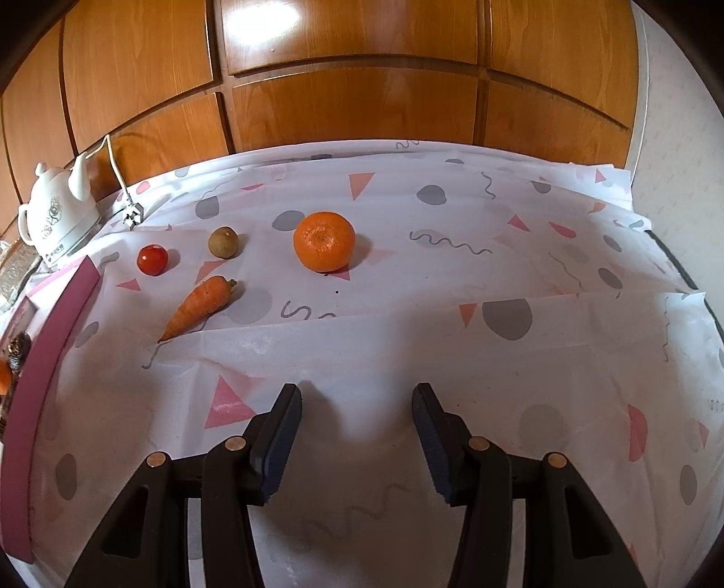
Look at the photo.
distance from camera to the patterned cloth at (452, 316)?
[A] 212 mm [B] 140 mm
B

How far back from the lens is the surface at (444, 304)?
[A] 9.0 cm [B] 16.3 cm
B

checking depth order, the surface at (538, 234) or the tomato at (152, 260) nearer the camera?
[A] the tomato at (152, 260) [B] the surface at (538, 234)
A

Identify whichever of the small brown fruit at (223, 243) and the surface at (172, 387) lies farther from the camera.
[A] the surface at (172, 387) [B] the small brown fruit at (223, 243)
B

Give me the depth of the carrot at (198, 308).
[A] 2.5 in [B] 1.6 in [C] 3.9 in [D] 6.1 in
D

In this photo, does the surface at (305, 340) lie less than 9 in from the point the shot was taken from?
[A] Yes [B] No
A

